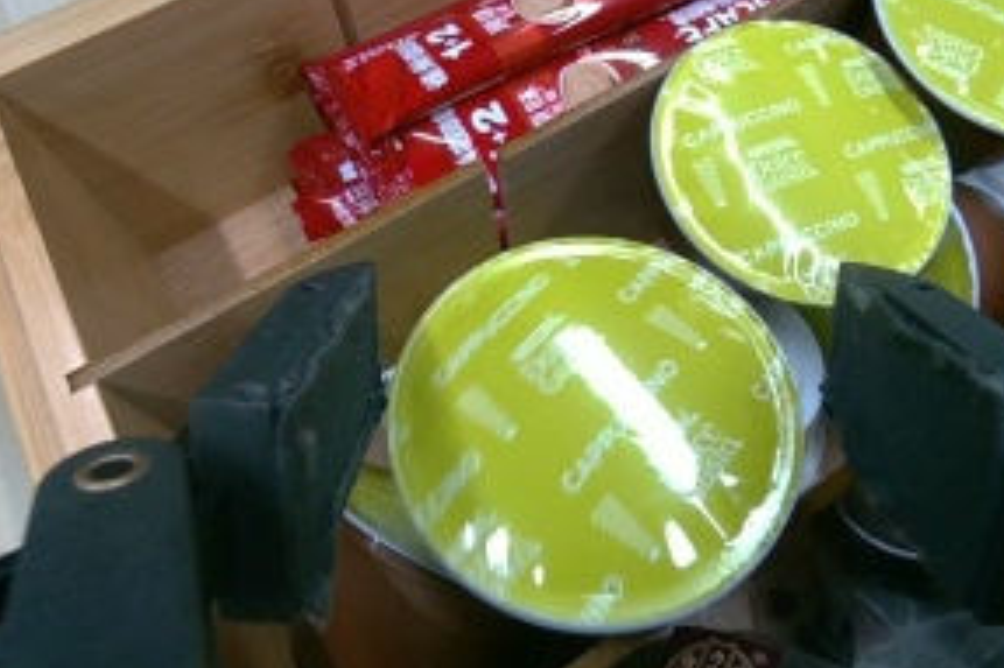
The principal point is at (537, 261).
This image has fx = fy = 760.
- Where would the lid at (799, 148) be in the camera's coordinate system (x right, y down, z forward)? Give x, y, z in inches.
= [1.7, -0.7, 5.0]
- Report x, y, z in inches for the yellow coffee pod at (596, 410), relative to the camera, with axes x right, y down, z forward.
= [0.2, 0.6, 3.2]
